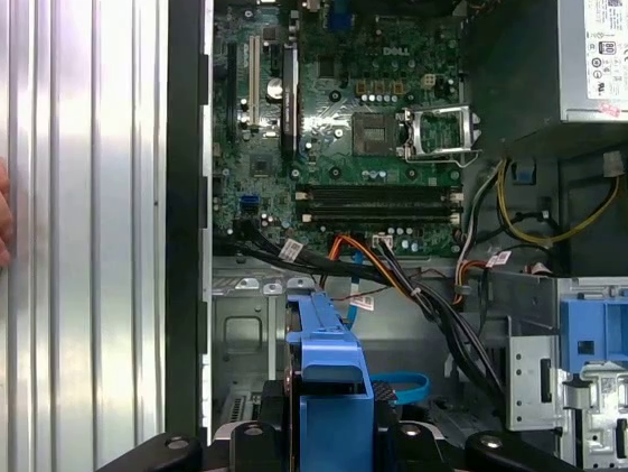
Determine whether the disk located at 331,387 is positioned at a distance of less than 90 millimeters from the camera.

nope

If I'm looking through this camera, how far away is the spot at 88,20? (Unit: mm)

430

Depth estimate for the spot at 591,135, please. (Unit: mm)

342

Has the spot at 408,437 got more than 58 millimeters of space between it and the camera?

yep

Let me know whether the spot at 436,51 is farther from the camera than 920 millimeters.

nope

